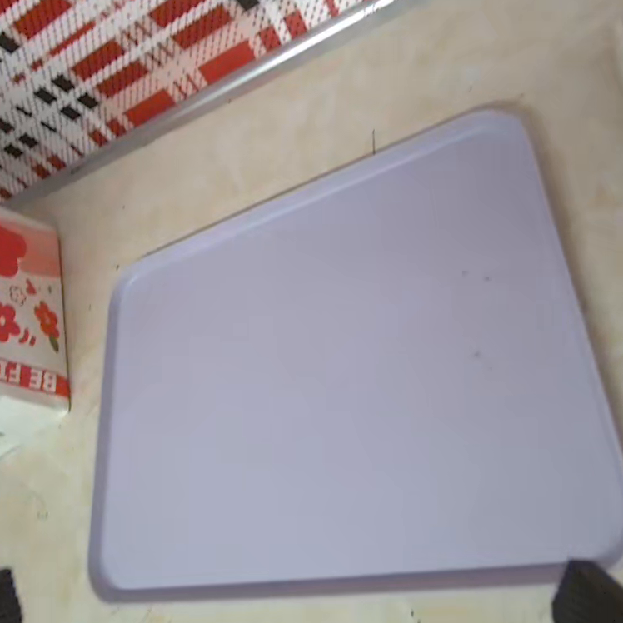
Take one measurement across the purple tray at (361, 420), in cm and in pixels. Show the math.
Actual size ≈ 27.2 cm
Edges: (266, 202), (377, 589)
Apparent size = sqrt((377 - 266)^2 + (589 - 202)^2) = 403 px
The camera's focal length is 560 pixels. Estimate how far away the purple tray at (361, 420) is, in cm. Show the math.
Depth = focal length * actual size / apparent size = 560 * 27.2 / 403 = 37.8 cm
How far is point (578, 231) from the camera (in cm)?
32.6
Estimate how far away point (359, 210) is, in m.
0.412
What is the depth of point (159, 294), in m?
0.505
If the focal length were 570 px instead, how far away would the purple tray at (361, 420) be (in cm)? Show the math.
Depth = focal length * actual size / apparent size = 570 * 27.2 / 403 = 38.5 cm
